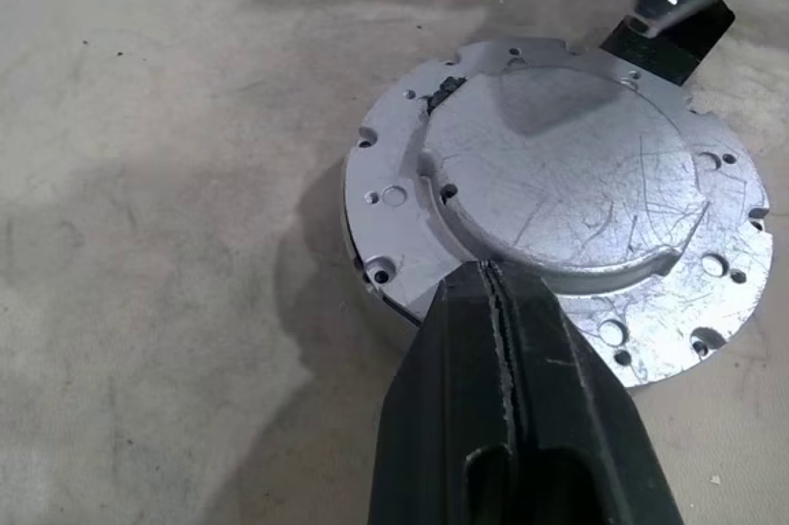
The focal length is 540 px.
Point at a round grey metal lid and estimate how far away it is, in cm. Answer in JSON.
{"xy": [536, 155], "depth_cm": 11.6}
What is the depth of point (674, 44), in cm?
14.8
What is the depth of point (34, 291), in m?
0.123
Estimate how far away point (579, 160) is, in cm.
11.6
